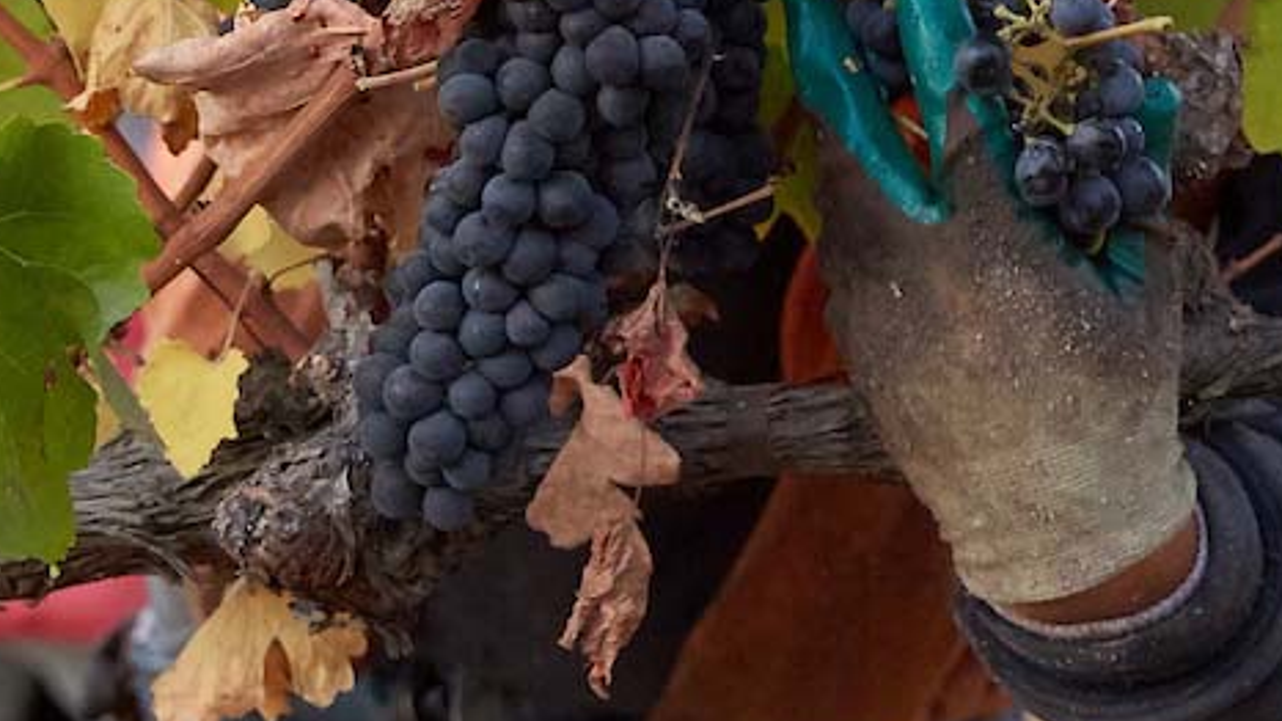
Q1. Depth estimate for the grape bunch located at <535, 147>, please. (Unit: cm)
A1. about 116.1 centimetres

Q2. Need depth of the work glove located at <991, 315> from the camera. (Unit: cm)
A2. about 128.0 centimetres

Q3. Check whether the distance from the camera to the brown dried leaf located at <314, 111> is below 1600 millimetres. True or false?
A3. true

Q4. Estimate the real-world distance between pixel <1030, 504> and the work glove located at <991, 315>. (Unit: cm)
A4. about 6.7 centimetres

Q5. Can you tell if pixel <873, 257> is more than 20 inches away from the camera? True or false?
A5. true

